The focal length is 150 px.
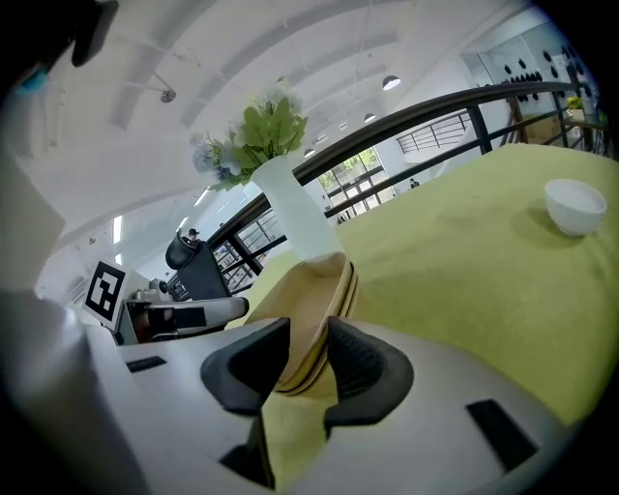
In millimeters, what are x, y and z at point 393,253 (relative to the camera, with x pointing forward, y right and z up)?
(232, 149, -17)

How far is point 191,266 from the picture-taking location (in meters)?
0.718

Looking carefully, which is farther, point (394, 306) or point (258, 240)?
point (258, 240)

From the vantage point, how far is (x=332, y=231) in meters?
0.282

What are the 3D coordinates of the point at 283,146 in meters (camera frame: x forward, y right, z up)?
(0.217, -0.039, 0.164)

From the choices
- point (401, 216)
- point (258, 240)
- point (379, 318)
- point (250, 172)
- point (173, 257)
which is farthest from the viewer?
point (258, 240)

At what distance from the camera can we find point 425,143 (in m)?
3.535

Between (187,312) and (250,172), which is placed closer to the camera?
(187,312)

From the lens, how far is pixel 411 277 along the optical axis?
171mm

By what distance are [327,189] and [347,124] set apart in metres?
2.754

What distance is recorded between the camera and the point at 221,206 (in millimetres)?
4626

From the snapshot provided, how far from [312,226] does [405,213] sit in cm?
23.9

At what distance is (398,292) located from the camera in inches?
6.57

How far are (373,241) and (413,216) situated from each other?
112 mm

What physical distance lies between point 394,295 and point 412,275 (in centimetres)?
4.1

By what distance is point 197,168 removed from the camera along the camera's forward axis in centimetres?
17.7

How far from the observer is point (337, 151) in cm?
49.0
